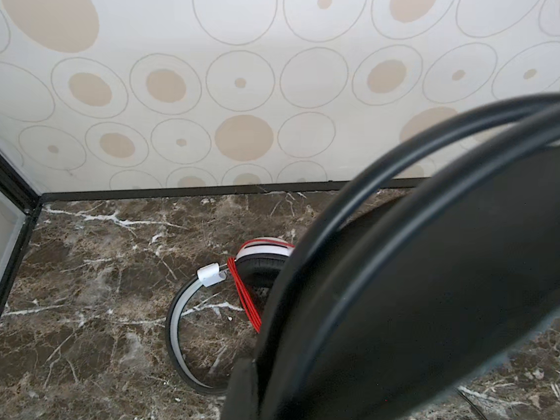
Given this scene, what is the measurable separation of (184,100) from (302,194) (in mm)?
270

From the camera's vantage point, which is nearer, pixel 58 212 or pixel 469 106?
pixel 469 106

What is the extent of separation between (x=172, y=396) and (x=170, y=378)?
22 mm

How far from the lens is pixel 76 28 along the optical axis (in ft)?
1.315

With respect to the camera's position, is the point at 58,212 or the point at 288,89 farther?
the point at 58,212

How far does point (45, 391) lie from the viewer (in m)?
0.464

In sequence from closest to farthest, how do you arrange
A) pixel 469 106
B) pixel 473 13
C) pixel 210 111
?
pixel 473 13 → pixel 210 111 → pixel 469 106

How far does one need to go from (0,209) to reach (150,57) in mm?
418

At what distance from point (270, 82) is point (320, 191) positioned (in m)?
0.233

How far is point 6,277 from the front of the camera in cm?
56.0

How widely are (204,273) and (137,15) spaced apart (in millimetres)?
337

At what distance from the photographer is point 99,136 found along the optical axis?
0.548 metres

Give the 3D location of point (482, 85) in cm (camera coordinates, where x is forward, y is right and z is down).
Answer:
(53.1, 31.9, -18.5)

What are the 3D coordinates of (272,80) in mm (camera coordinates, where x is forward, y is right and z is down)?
(493, -12, -184)

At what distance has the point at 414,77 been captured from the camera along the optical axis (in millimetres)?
510

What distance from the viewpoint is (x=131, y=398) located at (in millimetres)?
465

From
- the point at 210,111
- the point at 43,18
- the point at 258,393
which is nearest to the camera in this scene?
the point at 258,393

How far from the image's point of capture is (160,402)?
0.465 m

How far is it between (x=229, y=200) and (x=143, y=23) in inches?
12.38

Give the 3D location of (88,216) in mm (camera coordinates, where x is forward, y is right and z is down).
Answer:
(603, -355, 11)

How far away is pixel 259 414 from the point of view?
73 millimetres

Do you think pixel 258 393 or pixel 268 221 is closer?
pixel 258 393

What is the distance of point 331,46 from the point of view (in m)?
0.457
